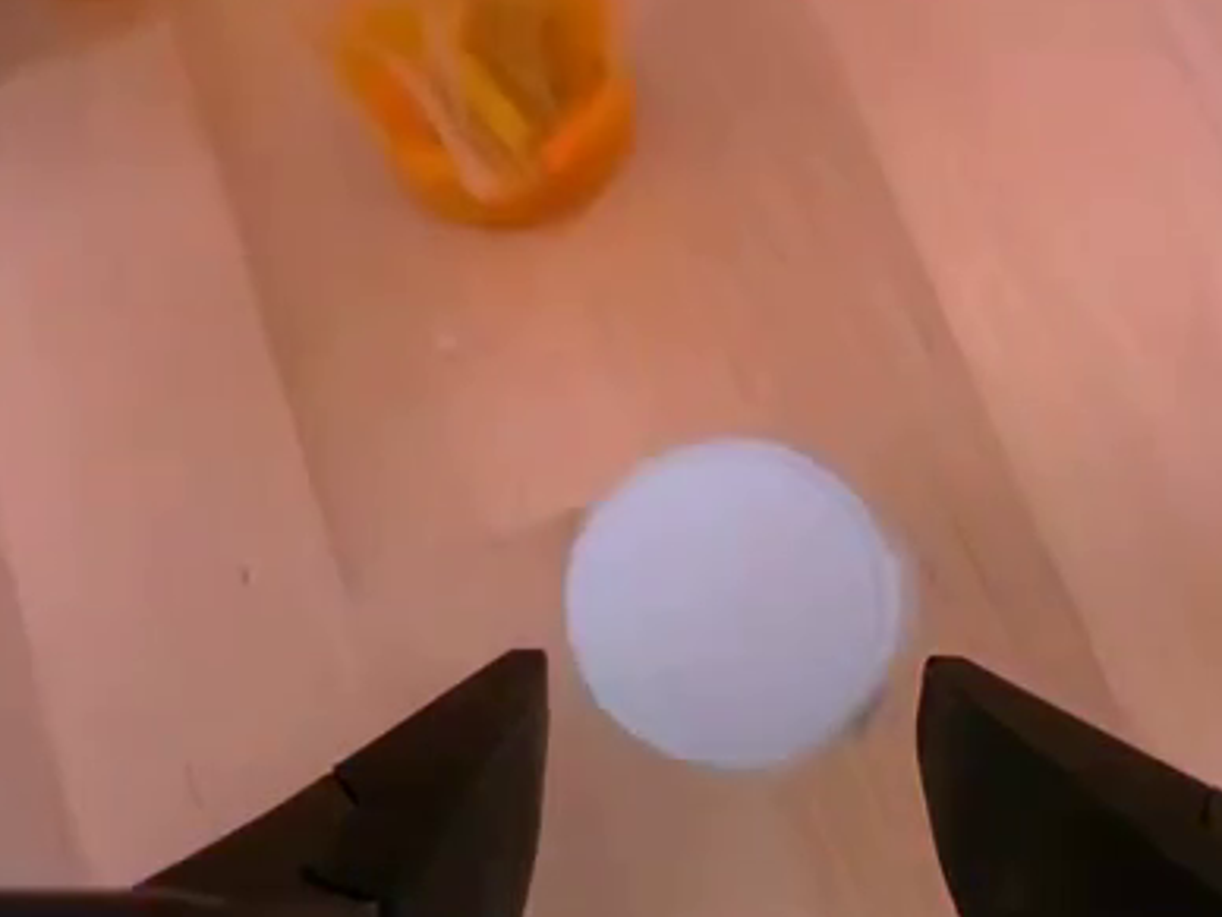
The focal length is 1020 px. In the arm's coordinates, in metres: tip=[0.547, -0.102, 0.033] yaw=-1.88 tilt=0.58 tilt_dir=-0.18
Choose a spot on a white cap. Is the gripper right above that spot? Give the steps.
White cap: at (738, 603)
Where the gripper would land: (739, 708)
Gap right in the image: about 0.000 m
Gap up in the image: about 0.007 m
Image right, in the arm's axes = (cos(yaw), sin(yaw)) = (cos(-1.88), sin(-1.88)) = (-0.304, -0.953)
Image up, in the arm's axes = (-sin(yaw), cos(yaw)) = (0.953, -0.304)
Move = gap right * image right + gap up * image up = 0.000 * (-0.304, -0.953) + 0.007 * (0.953, -0.304) = (0.007, -0.002) m
New position = tip + move = (0.547, -0.102) + (0.007, -0.002) = (0.554, -0.104) m
Distance to move = sqrt(0.007^2 + (-0.002)^2) = 0.007 m
Lined up (within 0.02 m)? 0.007 < 0.02, so yes
